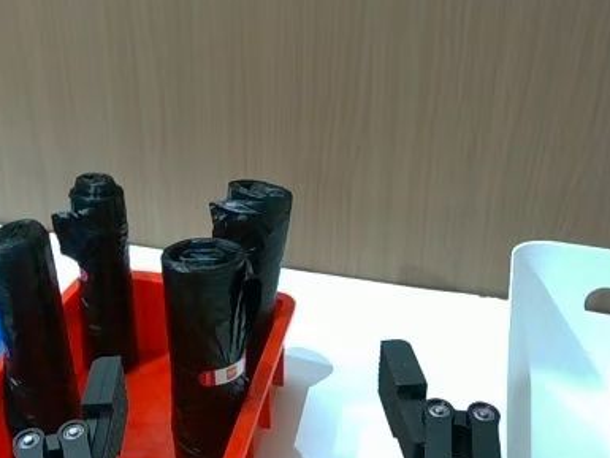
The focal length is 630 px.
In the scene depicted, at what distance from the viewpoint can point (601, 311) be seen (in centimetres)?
62.0

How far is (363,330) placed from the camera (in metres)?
0.578

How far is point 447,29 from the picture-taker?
534 mm

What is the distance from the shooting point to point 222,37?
575 millimetres

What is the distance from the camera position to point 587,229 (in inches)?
23.17

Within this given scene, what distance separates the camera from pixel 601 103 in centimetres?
53.7

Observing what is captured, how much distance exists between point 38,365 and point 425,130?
0.381 metres

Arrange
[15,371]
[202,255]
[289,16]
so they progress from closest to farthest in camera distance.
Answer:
[202,255], [15,371], [289,16]

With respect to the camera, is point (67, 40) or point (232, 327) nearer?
point (232, 327)

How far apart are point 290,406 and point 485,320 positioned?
218mm

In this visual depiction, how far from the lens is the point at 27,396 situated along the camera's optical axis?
0.382 metres

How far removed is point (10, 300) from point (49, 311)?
2.5 centimetres

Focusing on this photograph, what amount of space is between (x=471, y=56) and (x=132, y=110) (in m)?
0.334

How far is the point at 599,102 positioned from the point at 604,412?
245 millimetres

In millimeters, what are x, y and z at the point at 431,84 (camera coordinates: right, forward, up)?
(111, 558, 128)

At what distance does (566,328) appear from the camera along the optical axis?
0.503 m

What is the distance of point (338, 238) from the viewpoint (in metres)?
0.645

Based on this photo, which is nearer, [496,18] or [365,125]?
[496,18]

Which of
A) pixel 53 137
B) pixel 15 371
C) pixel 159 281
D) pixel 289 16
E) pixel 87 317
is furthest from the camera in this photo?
pixel 53 137

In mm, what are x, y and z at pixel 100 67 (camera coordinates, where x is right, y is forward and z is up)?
(-210, 614, 166)

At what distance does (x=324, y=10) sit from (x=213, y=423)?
36.0 centimetres

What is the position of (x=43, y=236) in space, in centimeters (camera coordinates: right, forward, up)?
(-15.5, 35.9, -0.5)
